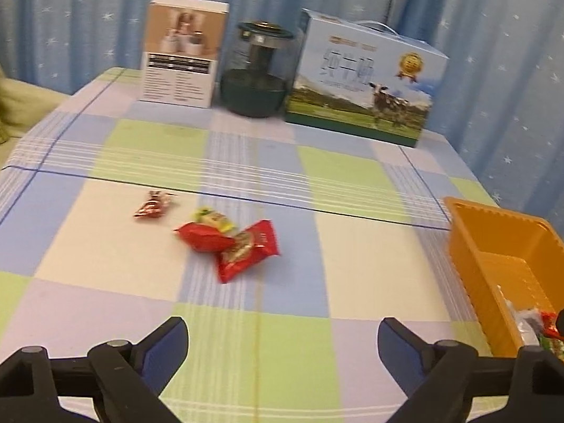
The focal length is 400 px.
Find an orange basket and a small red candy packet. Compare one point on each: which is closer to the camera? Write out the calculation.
Orange basket: at (515, 252), depth ≈ 53.8 cm
Small red candy packet: at (204, 238), depth ≈ 38.3 cm
Depths: 38.3 < 53.8
Answer: small red candy packet
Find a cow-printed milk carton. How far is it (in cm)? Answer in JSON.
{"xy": [362, 81], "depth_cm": 67.9}
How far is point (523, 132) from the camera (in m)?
0.868
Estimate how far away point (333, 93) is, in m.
0.692
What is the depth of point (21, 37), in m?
1.041
